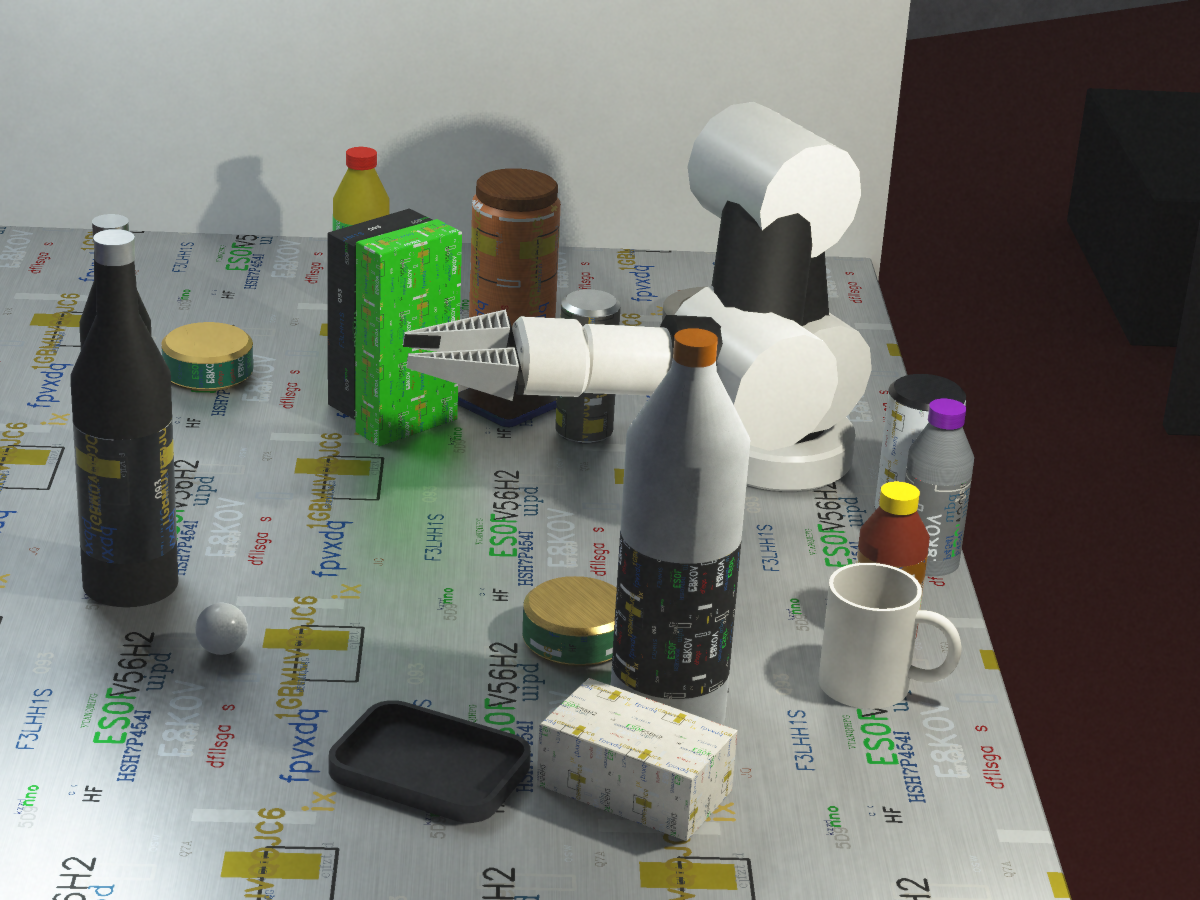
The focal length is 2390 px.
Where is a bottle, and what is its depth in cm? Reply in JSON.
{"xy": [942, 482], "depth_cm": 195.6}
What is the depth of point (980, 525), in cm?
361.6
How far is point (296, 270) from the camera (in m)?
2.483
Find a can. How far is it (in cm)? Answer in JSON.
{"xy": [570, 620], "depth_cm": 184.2}
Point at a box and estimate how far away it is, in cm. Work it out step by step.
Pixel: (636, 758)
Edges: (539, 724), (729, 792)
Apparent size = √((729 - 539)² + (792 - 724)²) = 202 px
Actual size ≈ 14.4 cm
Depth = focal length · actual size / apparent size = 2390 · 14.4 / 202 = 170.4 cm
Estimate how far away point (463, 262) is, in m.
2.523
